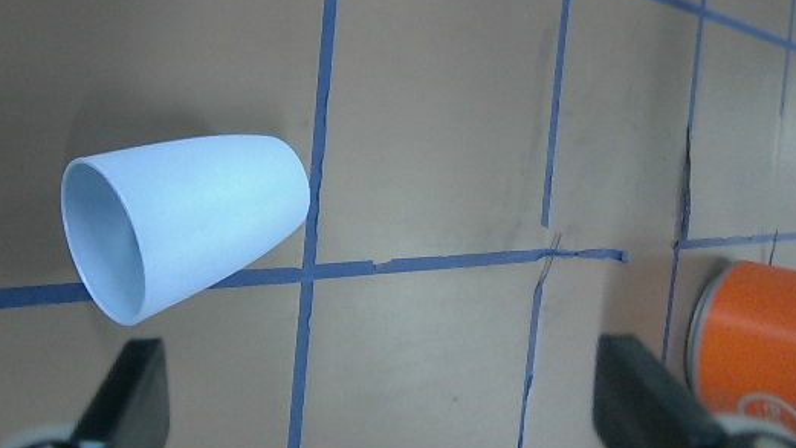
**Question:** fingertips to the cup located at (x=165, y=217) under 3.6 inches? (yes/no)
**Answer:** No.

